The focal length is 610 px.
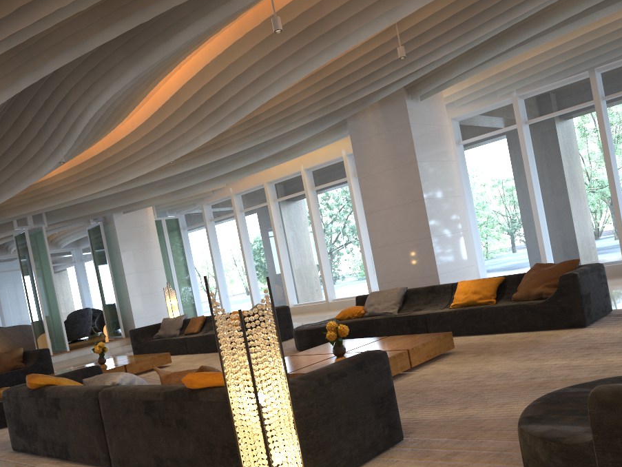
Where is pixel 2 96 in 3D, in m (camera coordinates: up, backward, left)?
(1.46, -6.71, 3.30)

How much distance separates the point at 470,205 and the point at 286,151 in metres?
4.01

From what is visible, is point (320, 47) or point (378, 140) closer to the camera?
point (320, 47)

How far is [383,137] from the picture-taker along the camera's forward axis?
34.1ft

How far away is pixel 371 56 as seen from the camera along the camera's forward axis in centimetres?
853

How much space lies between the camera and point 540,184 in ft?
37.2

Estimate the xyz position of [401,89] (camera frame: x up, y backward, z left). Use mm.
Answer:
(2317, -10079, -1464)

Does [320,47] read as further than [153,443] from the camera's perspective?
Yes

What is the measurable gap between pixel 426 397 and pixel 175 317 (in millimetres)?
8573

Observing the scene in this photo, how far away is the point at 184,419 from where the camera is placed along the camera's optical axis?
3.48 meters

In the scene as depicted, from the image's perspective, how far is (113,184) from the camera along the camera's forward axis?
12542mm

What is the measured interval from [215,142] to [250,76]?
3536mm

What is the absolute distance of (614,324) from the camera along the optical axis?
599 centimetres

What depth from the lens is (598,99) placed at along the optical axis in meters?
10.3

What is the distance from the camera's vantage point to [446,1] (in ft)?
23.9

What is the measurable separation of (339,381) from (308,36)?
195 inches

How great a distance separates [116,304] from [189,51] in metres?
10.6

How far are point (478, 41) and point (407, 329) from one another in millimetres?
3724

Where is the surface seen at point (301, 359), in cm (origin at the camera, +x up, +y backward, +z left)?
(-130, -619, 10)

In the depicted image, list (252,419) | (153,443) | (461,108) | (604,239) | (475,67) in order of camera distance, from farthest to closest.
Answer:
(461,108)
(604,239)
(475,67)
(153,443)
(252,419)

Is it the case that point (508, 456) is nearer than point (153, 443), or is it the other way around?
point (508, 456)

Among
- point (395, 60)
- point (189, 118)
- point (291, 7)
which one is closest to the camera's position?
point (291, 7)

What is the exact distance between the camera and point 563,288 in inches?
244
